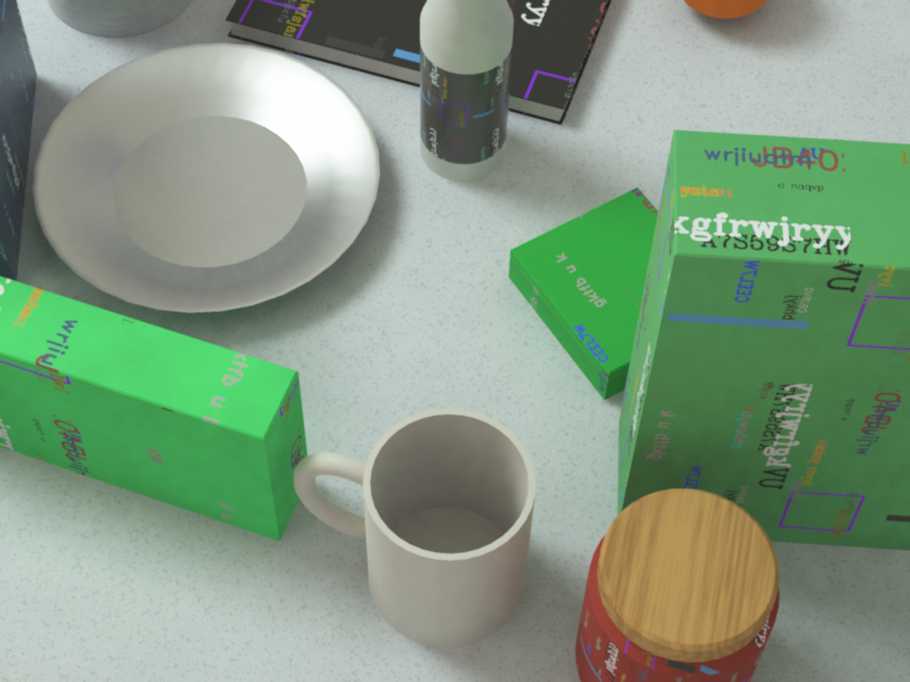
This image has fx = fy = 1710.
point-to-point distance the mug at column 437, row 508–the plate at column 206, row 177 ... 23.5 centimetres
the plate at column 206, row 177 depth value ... 92.1 centimetres
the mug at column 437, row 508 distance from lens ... 81.3 centimetres
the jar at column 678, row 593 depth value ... 68.7 centimetres
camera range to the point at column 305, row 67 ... 94.4 centimetres
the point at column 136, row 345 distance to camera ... 75.1 centimetres
